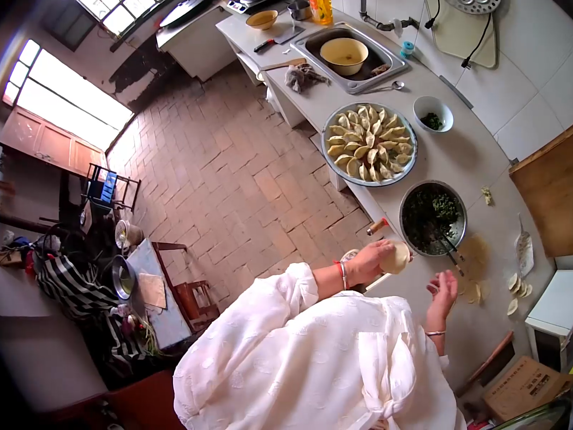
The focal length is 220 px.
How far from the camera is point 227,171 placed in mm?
1632

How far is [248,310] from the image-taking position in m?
0.301

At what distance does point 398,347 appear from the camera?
20.0 cm

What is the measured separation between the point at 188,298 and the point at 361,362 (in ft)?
4.456

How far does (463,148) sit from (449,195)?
0.222m

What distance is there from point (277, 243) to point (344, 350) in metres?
1.221

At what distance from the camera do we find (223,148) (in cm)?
167.5

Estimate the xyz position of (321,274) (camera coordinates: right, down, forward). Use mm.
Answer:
(69, 122, 434)

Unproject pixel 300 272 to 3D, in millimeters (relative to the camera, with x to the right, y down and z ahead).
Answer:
(27, 115, 429)

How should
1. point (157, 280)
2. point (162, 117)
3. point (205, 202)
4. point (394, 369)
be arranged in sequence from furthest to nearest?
point (162, 117), point (205, 202), point (157, 280), point (394, 369)

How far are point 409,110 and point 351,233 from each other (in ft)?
2.796

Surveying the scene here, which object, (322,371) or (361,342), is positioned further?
(361,342)

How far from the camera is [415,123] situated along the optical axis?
60.4cm

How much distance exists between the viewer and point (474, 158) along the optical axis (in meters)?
0.533

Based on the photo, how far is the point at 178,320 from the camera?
110.0 centimetres

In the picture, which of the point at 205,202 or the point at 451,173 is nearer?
the point at 451,173

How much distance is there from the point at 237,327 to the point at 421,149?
0.716 m

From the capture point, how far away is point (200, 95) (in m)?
1.956

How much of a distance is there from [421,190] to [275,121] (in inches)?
51.57

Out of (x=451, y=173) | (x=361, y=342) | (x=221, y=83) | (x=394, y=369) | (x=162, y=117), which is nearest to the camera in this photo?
(x=394, y=369)

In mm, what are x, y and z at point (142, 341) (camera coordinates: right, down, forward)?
(-1051, 881, 1120)

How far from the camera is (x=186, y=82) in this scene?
6.451 feet
